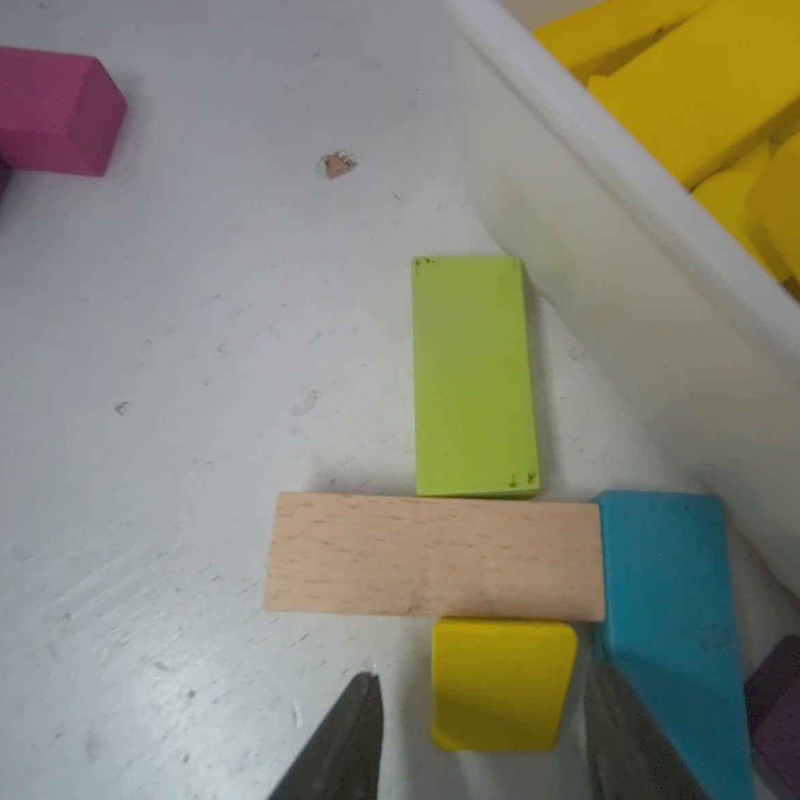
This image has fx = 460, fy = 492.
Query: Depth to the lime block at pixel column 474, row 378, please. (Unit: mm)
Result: It's roughly 112 mm from the lens.
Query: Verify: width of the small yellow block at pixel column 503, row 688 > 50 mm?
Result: No.
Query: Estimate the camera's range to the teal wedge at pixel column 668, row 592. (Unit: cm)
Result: Somewhere near 9.6 cm.
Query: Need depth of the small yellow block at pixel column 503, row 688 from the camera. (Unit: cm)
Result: Looks like 9.2 cm.
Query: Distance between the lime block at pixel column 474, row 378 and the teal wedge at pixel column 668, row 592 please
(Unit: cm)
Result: Somewhere around 6.0 cm.
